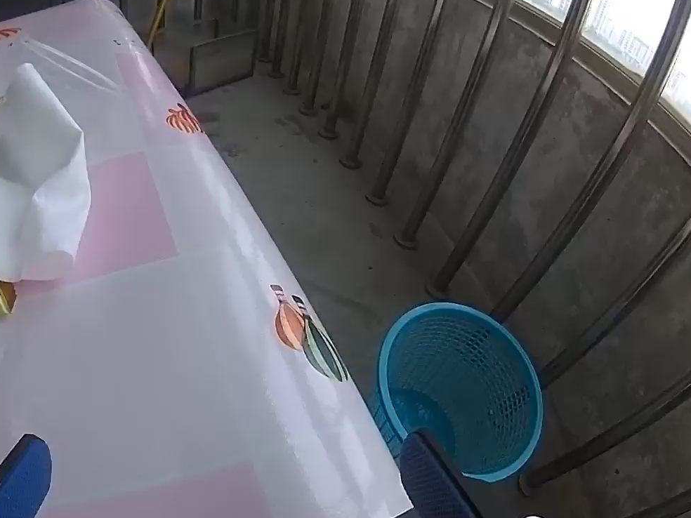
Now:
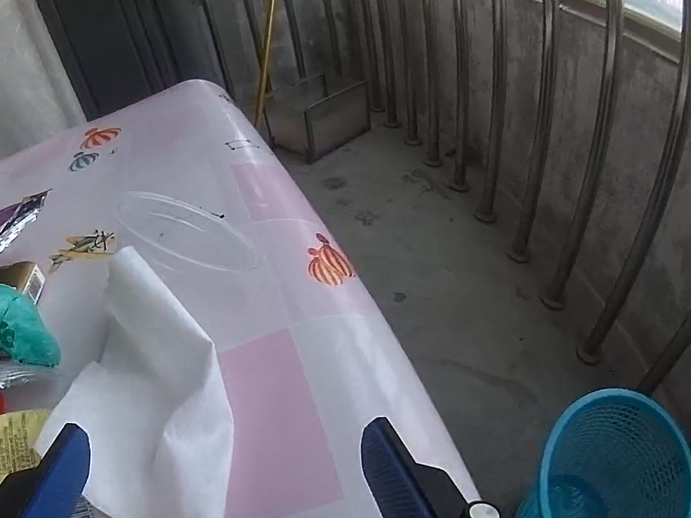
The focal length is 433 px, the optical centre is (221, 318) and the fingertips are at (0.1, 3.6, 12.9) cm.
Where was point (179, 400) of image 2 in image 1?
[49, 174]
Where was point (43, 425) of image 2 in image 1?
out of view
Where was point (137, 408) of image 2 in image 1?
[12, 190]
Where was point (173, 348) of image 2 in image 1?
[49, 137]
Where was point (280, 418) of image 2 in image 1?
[129, 207]
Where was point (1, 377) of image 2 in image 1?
out of view
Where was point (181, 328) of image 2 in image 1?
[59, 121]
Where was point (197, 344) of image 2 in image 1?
[70, 132]
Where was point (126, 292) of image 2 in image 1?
[18, 97]
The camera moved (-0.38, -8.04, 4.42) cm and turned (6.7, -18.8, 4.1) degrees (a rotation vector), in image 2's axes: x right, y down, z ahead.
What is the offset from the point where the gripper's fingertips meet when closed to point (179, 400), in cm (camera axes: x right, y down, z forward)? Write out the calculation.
In image 1: (49, 174)
Lens distortion: too large to triangulate
Estimated depth: about 19.5 cm
Right of the camera = (x - centre x) * depth / focal length = (179 - 221) * 19.5 / 433 = -1.9 cm
Down from the camera = (y - centre y) * depth / focal length = (400 - 318) * 19.5 / 433 = 3.7 cm
Offset = (right, down, depth) - fingertips = (-1.9, 3.7, 19.5) - (0.1, 3.6, 12.9) = (-2.0, 0.1, 6.6) cm
Would closing now pinch that exact spot? no
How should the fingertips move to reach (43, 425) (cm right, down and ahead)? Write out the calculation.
In image 1: out of view, so can't triangulate
Estimated depth: about 19.5 cm
Right of the camera: about -8.8 cm
Down from the camera: about 5.3 cm
Offset = (right, down, depth) - fingertips = (-8.8, 5.3, 19.5) - (0.1, 3.6, 12.9) = (-8.9, 1.7, 6.6) cm
Would closing now pinch that exact spot? no
